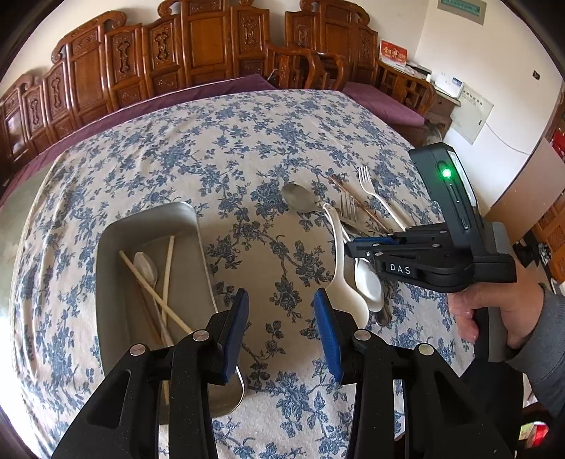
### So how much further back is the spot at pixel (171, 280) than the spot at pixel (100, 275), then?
approximately 55mm

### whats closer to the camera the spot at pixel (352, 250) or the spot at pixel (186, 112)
the spot at pixel (352, 250)

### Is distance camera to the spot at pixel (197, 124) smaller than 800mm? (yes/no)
yes

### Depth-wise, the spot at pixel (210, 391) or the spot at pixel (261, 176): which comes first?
the spot at pixel (210, 391)

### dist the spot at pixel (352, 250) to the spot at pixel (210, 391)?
approximately 210mm

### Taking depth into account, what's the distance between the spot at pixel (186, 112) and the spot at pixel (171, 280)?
approximately 446mm

